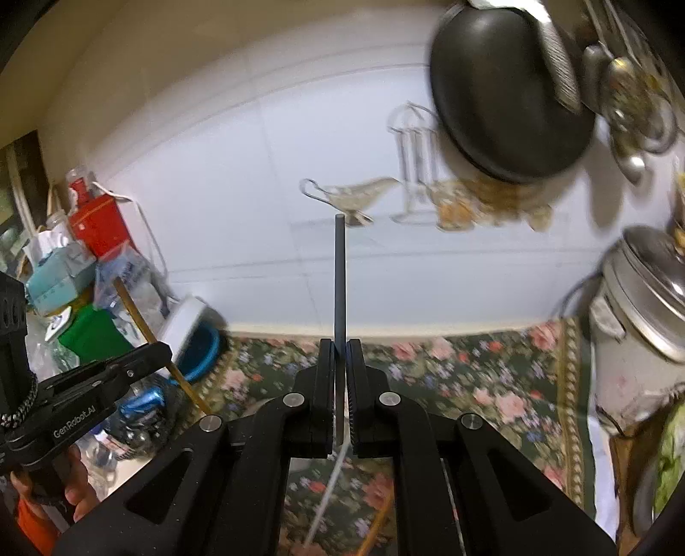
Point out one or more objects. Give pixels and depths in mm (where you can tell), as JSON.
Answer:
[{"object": "blue bowl", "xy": [201, 351], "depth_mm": 547}, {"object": "dark pan", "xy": [505, 99], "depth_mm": 168}, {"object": "red box", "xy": [98, 227]}, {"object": "metal cooker", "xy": [642, 308]}, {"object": "wooden chopstick", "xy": [136, 317], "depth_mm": 154}]

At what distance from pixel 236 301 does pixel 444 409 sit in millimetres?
450

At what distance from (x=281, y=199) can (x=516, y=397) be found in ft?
1.648

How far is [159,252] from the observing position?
0.498 m

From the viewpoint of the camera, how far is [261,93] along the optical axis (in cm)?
27.9

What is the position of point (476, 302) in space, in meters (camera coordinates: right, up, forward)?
(0.242, -0.033, 0.405)

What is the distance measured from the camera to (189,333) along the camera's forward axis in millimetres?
442

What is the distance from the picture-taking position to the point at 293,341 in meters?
0.537

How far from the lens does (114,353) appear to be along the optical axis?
0.408 metres

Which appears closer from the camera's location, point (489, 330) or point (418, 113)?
point (418, 113)

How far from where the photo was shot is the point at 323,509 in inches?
10.56

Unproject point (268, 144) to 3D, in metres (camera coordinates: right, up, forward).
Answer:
(-0.092, 0.193, 0.325)

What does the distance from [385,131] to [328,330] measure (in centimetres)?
37.5

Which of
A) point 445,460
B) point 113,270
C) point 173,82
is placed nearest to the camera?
point 445,460

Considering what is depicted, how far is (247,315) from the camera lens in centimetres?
54.9

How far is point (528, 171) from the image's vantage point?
226mm

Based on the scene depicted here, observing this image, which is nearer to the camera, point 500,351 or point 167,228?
point 500,351

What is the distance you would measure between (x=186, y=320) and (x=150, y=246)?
21.5 cm
